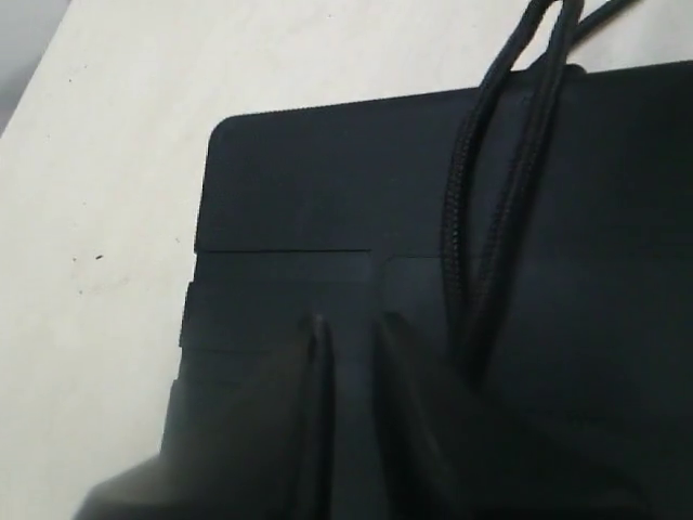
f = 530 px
estimated depth of point (384, 37): 0.284m
estimated depth of point (165, 329): 0.297m
estimated depth of point (77, 115): 0.376m
estimated depth of point (143, 52): 0.363m
estimated depth of point (114, 326): 0.312m
estimated depth of point (50, 354): 0.328m
